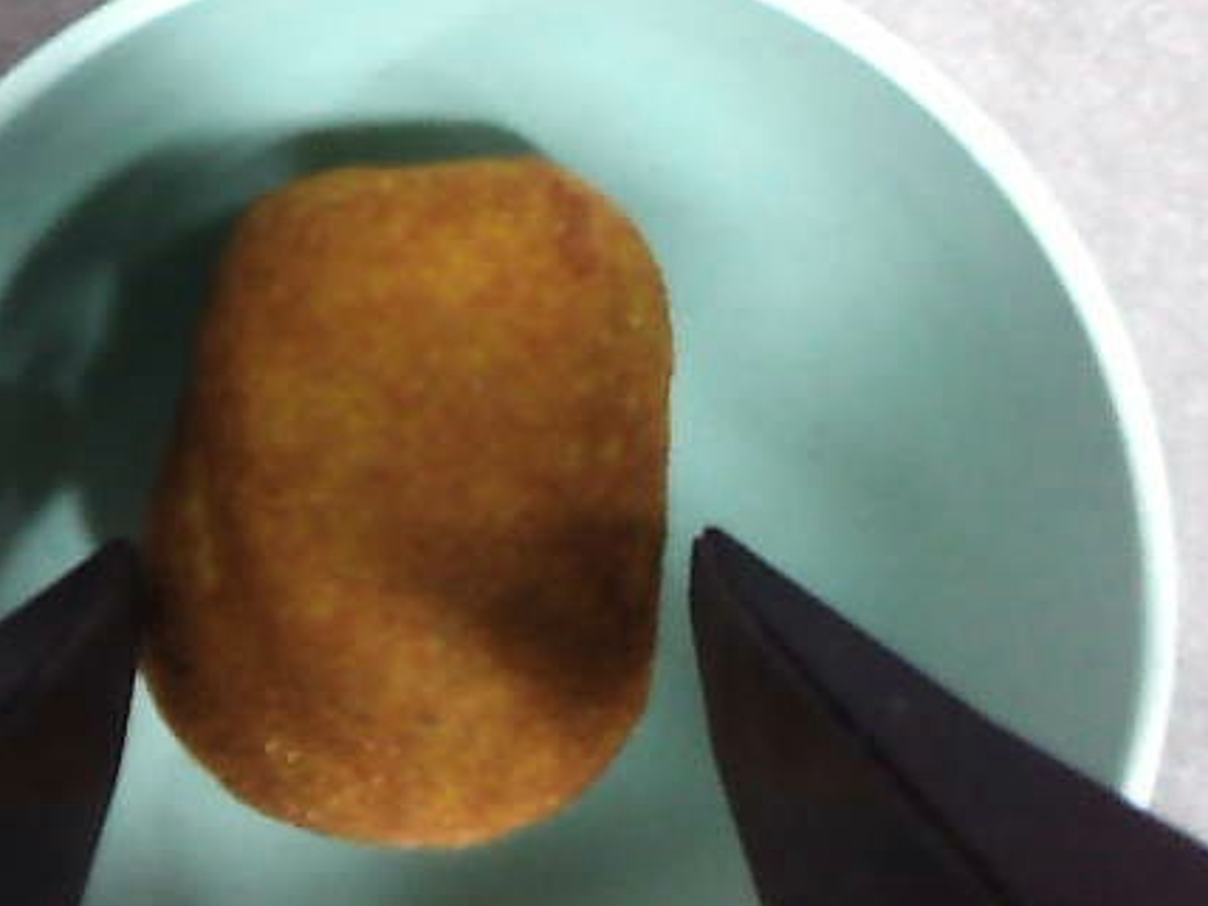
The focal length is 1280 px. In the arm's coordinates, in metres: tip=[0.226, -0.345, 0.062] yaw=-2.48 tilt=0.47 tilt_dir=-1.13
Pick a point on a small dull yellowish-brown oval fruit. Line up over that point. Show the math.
Small dull yellowish-brown oval fruit: pixel (416, 500)
Where the gripper would land: (432, 572)
Gap right in the picture ≈ -0.003 m
Gap up in the picture ≈ 0.007 m
Picture right, in the arm's axes = (cos(yaw), sin(yaw)) = (cos(-2.48), sin(-2.48)) = (-0.789, -0.614)
Picture up, in the arm's axes = (-sin(yaw), cos(yaw)) = (0.614, -0.789)
Move = gap right × picture right + gap up × picture up = -0.003 × (-0.789, -0.614) + 0.007 × (0.614, -0.789) = (0.007, -0.004) m
Target = tip + move = (0.226, -0.345) + (0.007, -0.004) = (0.233, -0.349) m
Length of the move = √(0.007² + (-0.004)²) = 0.008 m
Already lined up (within 0.02 m)? 0.008 < 0.02, so yes
